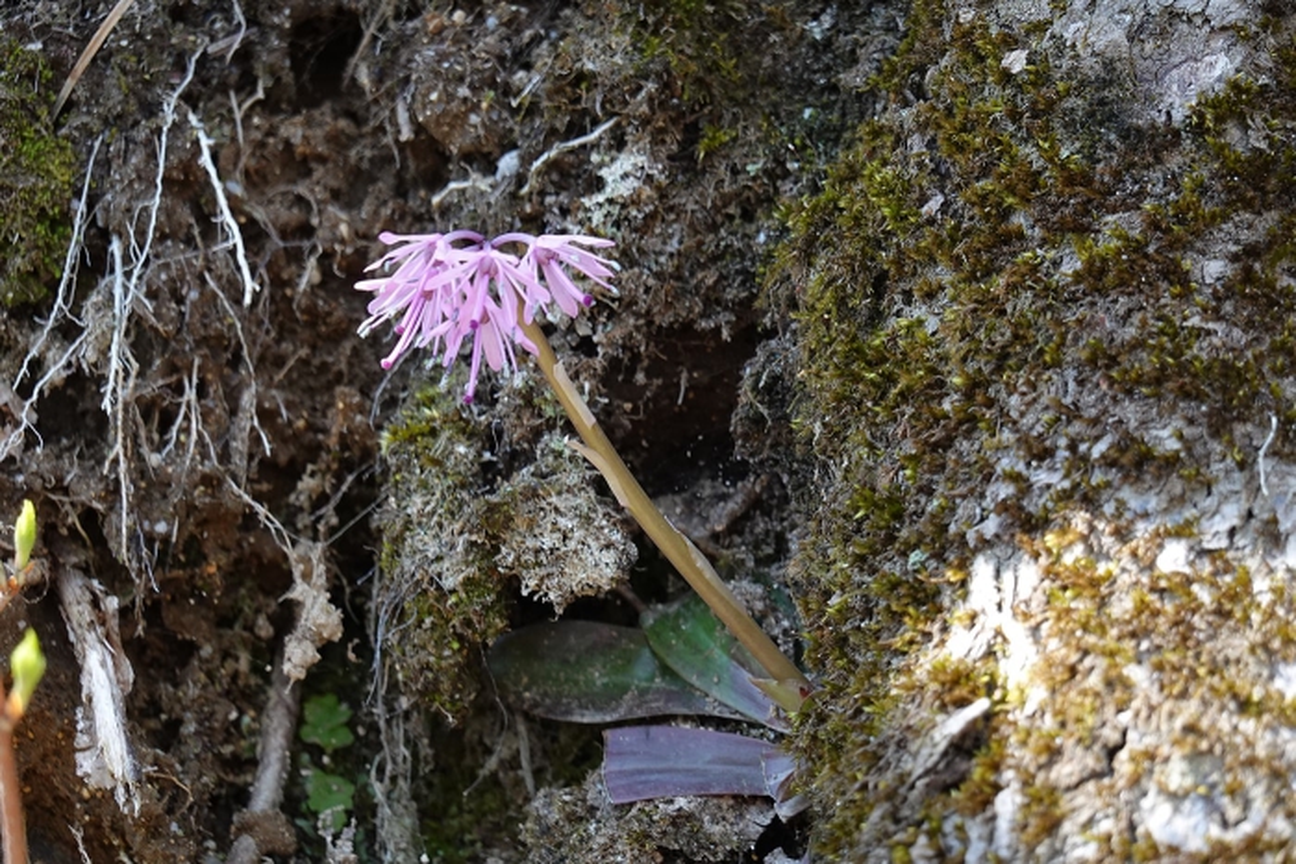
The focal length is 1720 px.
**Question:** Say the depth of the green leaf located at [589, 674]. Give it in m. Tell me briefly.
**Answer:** Approximately 0.336 m.

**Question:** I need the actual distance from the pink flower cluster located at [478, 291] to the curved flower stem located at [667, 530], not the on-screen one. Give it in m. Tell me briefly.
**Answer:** About 0.051 m.

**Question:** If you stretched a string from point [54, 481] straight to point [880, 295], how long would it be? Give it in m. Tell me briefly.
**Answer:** I'd say 0.158 m.

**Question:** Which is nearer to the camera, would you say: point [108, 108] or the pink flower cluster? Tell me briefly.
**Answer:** It's the pink flower cluster.

